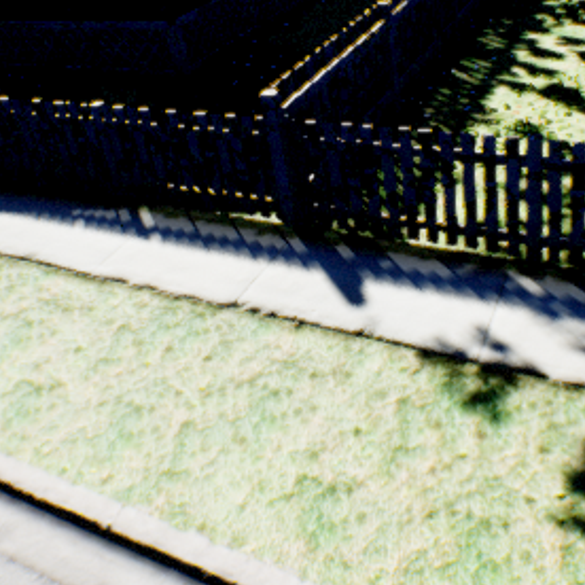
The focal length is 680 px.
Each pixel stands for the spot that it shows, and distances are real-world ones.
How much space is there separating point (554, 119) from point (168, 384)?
19.6ft

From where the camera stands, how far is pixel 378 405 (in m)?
5.22

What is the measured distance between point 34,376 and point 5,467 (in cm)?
91

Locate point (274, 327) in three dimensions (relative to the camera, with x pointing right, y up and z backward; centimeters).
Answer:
(-14, -24, -607)

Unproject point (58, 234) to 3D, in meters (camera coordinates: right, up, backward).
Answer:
(-2.68, 0.73, -7.95)

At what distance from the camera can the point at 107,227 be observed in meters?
7.90

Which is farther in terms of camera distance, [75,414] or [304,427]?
[75,414]

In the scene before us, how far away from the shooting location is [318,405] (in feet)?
17.4

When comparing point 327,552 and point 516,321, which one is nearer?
point 327,552

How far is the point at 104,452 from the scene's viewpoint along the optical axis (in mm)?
5324

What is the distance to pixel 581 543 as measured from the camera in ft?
13.8

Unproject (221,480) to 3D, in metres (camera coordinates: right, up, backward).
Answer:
(-0.46, -1.19, -4.97)

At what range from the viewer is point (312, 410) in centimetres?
529

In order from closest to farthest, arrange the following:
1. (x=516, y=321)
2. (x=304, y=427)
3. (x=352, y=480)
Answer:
(x=352, y=480) → (x=304, y=427) → (x=516, y=321)

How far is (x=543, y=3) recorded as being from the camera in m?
12.5

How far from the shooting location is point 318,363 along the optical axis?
18.5ft

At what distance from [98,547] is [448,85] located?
7.80m

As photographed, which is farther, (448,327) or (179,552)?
(448,327)

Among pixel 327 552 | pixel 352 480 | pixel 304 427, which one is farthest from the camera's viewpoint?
pixel 304 427

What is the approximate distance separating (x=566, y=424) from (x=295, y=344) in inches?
84.8

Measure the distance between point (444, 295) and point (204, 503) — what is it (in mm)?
2592

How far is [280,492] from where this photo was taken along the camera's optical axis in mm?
4812

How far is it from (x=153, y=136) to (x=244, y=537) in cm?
461
